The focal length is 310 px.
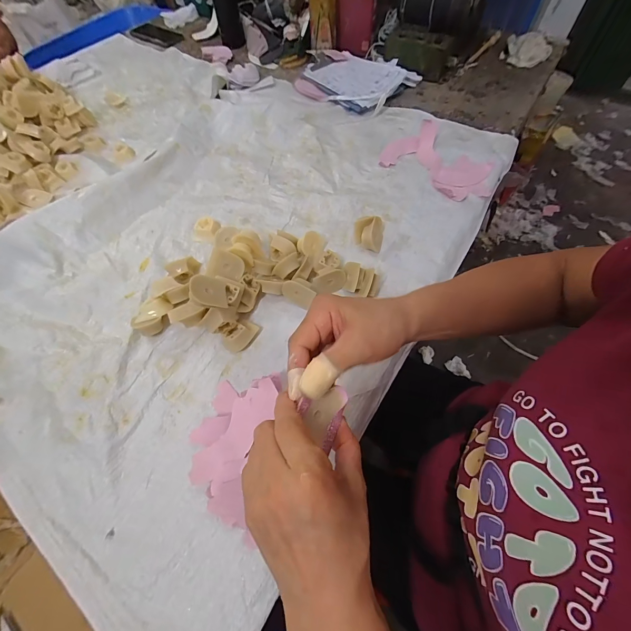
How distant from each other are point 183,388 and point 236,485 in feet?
0.51

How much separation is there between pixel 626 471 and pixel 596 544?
4.4 centimetres

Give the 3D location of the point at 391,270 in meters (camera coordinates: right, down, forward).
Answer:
(0.119, -0.071, 0.480)

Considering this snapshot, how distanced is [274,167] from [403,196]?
264mm

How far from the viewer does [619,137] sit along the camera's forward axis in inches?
66.90

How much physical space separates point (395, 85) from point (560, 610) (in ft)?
2.83

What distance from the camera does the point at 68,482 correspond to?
1.150 ft

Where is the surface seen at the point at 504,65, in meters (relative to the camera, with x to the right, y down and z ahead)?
(0.469, -0.622, 0.761)

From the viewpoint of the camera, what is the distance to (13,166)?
22.92 inches

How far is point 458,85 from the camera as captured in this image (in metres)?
0.73

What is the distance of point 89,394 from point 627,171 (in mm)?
2369

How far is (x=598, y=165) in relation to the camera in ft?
5.33

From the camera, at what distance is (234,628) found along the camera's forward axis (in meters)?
0.29

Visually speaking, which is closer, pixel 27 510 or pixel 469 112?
pixel 27 510

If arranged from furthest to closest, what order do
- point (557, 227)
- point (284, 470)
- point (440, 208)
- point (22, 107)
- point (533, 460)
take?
point (557, 227) > point (22, 107) > point (440, 208) > point (533, 460) > point (284, 470)

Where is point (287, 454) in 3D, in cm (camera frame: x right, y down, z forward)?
(-1.7, 8.8, 19.3)

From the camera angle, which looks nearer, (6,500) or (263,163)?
(6,500)

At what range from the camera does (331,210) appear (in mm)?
541

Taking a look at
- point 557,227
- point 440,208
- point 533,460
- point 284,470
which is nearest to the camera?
point 284,470

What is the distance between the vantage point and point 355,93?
68.7 centimetres

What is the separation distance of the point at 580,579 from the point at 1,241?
2.468 ft

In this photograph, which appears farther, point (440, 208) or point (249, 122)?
point (249, 122)

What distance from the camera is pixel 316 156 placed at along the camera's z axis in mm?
606
